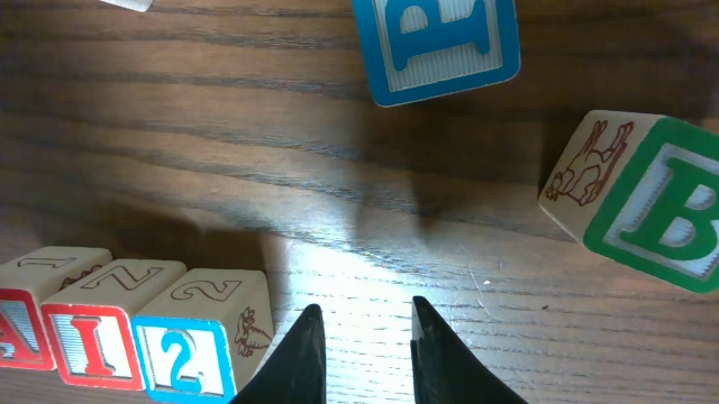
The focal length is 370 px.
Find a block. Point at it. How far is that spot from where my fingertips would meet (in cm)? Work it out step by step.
Where the fingertips would meet: at (355, 334), depth ≈ 9.5 cm
Block: at (627, 195), depth ≈ 7.4 cm
Ahead = object depth - fingertip depth = 7.4 - 9.5 = -2.1 cm
Right of the fingertips ≈ 5.6 cm
Down from the fingertips ≈ -3.6 cm
Straight-line distance = √(ahead² + right² + down²) = √((-2.1)² + 5.6² + (-3.6)²) = 7.0 cm
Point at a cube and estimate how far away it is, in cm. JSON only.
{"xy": [203, 326], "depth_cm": 10.0}
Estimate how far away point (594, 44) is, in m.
0.093
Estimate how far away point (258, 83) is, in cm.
10.9
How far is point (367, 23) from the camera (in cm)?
7.3
